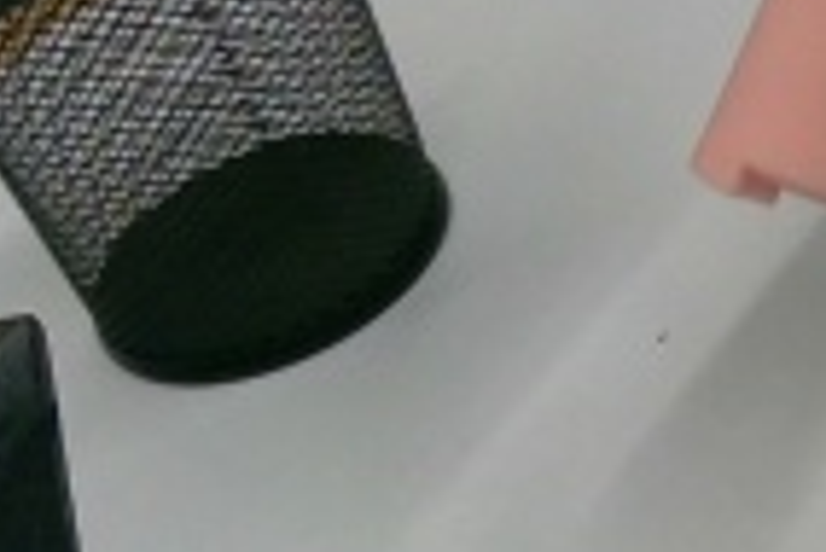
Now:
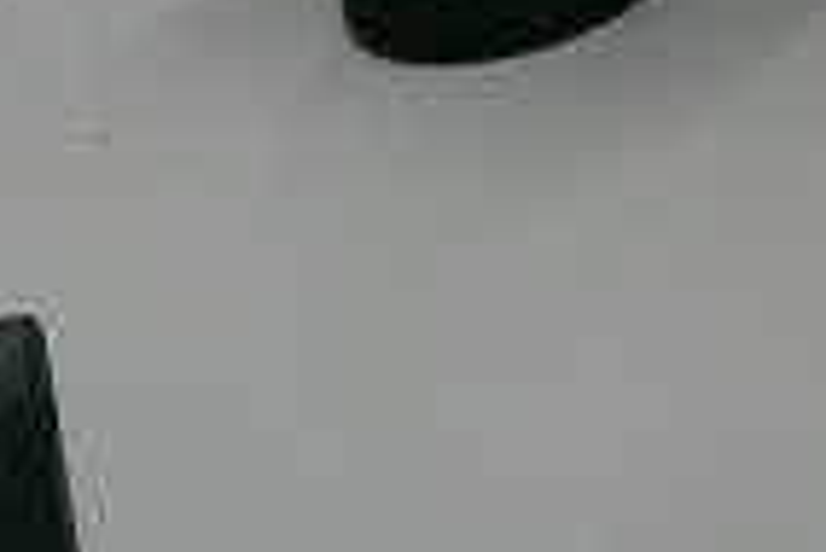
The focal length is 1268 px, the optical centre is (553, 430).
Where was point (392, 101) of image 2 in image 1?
[152, 432]
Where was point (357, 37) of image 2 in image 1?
[118, 340]
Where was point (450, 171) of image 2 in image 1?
[210, 539]
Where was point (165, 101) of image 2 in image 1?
out of view
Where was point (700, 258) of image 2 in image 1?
out of view
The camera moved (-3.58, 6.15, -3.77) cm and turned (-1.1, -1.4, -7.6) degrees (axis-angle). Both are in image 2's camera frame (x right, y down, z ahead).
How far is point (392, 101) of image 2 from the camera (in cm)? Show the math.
Same point in image 1: (152, 432)
Lens distortion: small
Without the rotation = (152, 432) rotated by (1.1, 1.4, 7.6) degrees = (190, 357)
Parallax in y = 357 - 101 = 256 px
Pixels from centre = 357 - 430 = -73 px
Depth = (focal length · move down - pixels from centre · move ahead) / parallax = (1268 · 6.15 - (-73) · (-3.77)) / 256 = (7798.2 - 275.21) / 256 = 7522.99 / 256 = 29.4 cm
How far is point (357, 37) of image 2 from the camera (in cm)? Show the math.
Same point in image 1: (118, 340)
Lens distortion: small
Without the rotation = (118, 340) rotated by (1.1, 1.4, 7.6) degrees = (169, 262)
Parallax in y = 262 - 37 = 225 px
Pixels from centre = 262 - 430 = -168 px
Depth = (focal length · move down - pixels from centre · move ahead) / parallax = (1268 · 6.15 - (-168) · (-3.77)) / 225 = (7798.2 - 633.36) / 225 = 7164.84 / 225 = 31.8 cm
